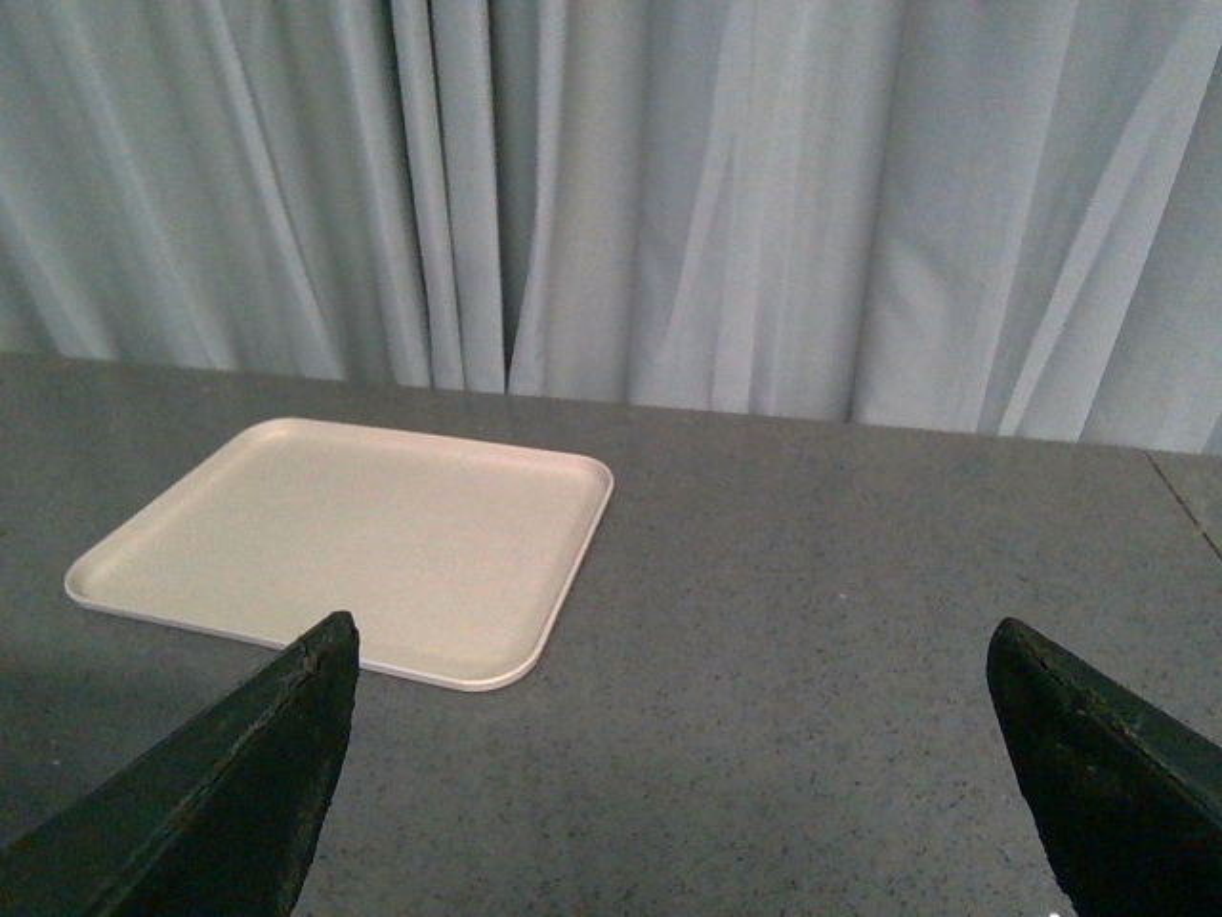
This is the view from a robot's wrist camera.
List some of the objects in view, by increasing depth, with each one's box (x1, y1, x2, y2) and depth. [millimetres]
beige plastic tray: [65, 418, 613, 692]; 493 mm
white curtain: [0, 0, 1222, 451]; 508 mm

